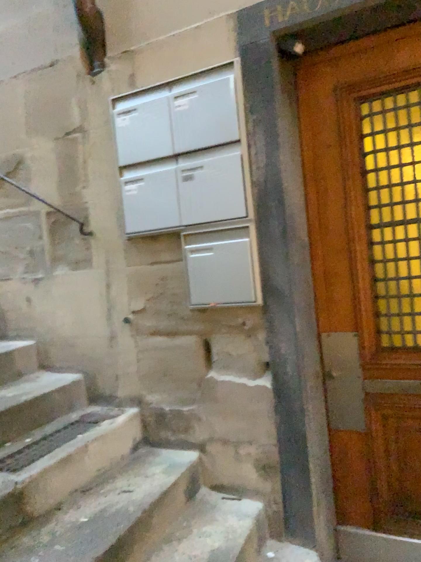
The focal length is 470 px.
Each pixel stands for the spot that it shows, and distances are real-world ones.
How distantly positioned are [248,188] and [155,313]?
27.7 inches

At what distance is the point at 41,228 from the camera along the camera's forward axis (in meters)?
2.45

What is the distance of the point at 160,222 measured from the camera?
6.64 feet

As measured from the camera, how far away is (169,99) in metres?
2.01

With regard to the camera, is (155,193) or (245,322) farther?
(155,193)

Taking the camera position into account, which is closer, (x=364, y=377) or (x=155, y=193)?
(x=364, y=377)

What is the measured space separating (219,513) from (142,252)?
3.70 feet

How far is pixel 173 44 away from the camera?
2008 mm

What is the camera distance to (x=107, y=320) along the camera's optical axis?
2234 mm

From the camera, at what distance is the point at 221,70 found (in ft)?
6.19

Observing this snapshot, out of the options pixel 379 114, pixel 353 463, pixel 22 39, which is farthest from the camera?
pixel 22 39

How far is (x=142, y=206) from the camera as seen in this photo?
2096 mm

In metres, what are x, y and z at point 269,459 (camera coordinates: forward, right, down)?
(1.89, 0.24, 0.74)

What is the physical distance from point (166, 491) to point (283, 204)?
3.82 feet

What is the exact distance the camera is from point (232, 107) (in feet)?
6.12

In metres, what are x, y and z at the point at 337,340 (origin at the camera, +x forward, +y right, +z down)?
(1.95, 0.53, 0.27)

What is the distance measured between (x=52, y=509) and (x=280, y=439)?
0.87m

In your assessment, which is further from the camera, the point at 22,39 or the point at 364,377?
the point at 22,39

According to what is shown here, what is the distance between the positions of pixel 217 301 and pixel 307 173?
0.66 metres

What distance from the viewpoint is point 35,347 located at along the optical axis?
2.44 meters

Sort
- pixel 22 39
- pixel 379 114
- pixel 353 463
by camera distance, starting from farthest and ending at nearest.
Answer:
pixel 22 39 > pixel 353 463 > pixel 379 114

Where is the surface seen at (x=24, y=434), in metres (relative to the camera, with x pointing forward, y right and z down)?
(1.88, -0.74, 0.64)

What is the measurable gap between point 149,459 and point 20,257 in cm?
130
